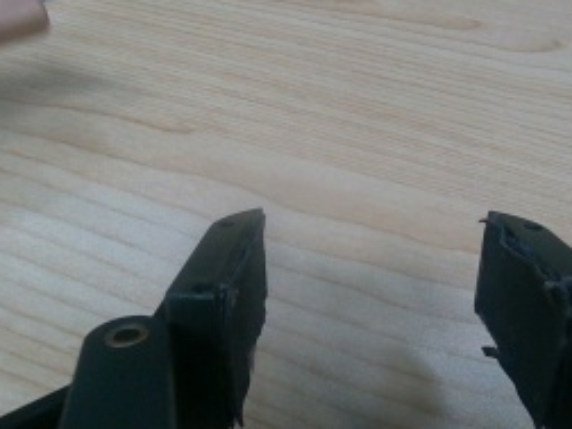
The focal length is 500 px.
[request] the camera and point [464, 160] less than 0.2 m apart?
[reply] Yes
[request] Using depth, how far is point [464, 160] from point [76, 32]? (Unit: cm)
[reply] 14.5
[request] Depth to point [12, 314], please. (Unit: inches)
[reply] 4.9
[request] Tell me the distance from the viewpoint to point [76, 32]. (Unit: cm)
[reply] 18.6
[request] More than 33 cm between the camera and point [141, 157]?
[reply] No
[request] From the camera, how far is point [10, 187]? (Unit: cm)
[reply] 14.6
